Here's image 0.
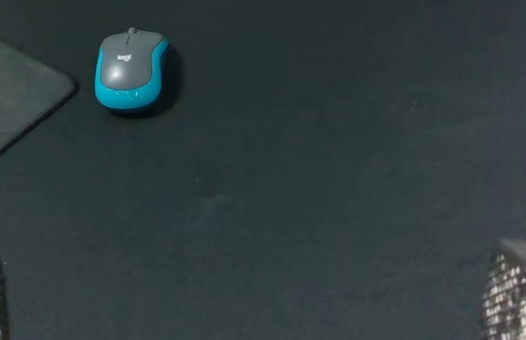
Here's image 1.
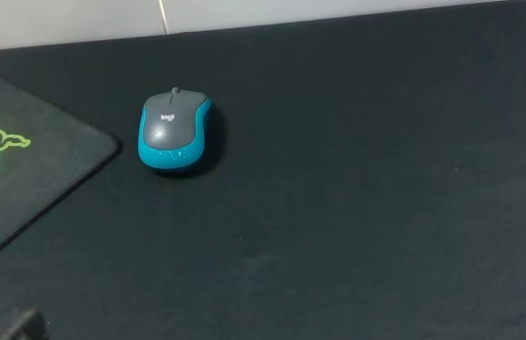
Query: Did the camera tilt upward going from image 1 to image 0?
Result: no
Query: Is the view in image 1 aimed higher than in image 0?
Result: yes
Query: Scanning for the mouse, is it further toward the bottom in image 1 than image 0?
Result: yes
